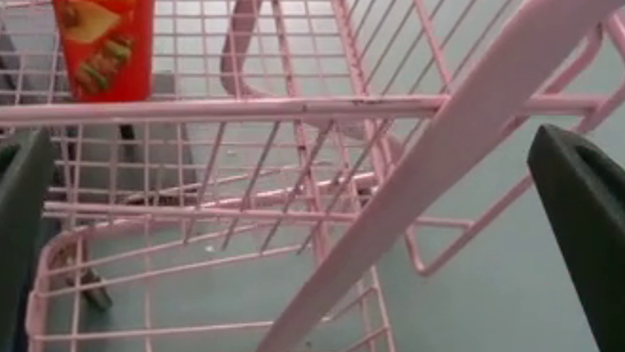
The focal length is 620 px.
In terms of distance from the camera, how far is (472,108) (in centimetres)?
25.8

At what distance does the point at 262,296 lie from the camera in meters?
1.007

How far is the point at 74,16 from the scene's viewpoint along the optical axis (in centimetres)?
38.5

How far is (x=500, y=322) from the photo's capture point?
103.1cm

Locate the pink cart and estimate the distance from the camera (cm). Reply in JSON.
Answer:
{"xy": [468, 129], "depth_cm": 26.7}

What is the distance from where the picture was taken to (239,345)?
0.960 m

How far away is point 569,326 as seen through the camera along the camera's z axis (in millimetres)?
1042

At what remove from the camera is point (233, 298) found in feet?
3.286

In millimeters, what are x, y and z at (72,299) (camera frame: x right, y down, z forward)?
(-382, 198, 942)

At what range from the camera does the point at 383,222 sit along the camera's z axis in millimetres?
328

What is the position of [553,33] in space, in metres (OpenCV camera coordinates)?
(0.084, -0.050, 0.226)
